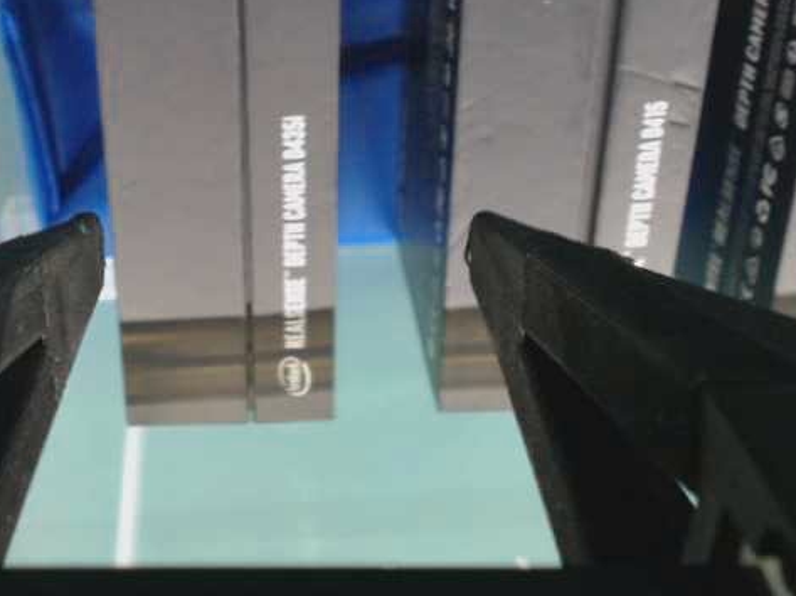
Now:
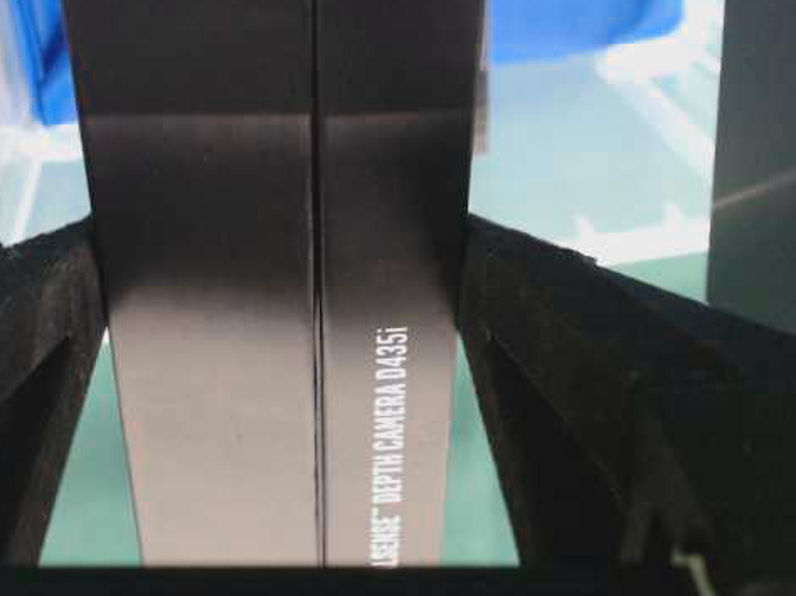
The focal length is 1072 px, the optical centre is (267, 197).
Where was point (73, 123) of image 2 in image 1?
hidden
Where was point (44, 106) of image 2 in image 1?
hidden
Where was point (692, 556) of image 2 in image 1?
on the gripper
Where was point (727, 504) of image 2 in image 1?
on the gripper
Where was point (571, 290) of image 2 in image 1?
on the gripper
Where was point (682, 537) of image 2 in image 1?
on the gripper
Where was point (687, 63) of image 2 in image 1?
out of view
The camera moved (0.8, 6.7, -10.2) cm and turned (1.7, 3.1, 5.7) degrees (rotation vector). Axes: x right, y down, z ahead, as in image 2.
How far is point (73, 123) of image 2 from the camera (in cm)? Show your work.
Same point in image 1: hidden, so can't triangulate
Depth ≈ 44.7 cm
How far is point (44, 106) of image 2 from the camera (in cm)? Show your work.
Same point in image 1: hidden, so can't triangulate
Depth ≈ 43.3 cm
